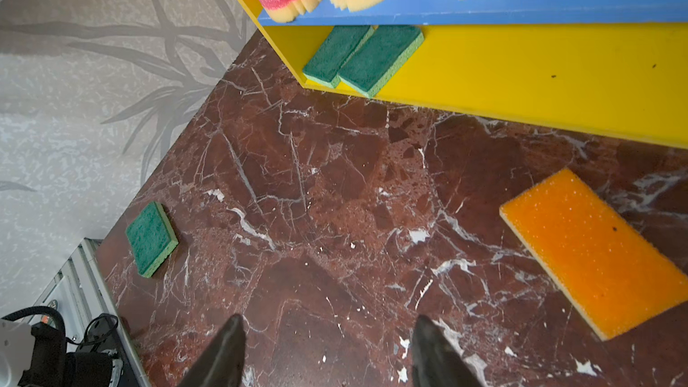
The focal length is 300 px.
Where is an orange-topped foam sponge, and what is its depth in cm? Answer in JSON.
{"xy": [621, 282], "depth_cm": 23.3}
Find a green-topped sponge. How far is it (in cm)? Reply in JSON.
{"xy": [393, 42], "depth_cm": 44.0}
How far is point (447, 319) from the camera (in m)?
0.289
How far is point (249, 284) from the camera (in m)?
0.408
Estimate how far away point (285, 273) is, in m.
0.391
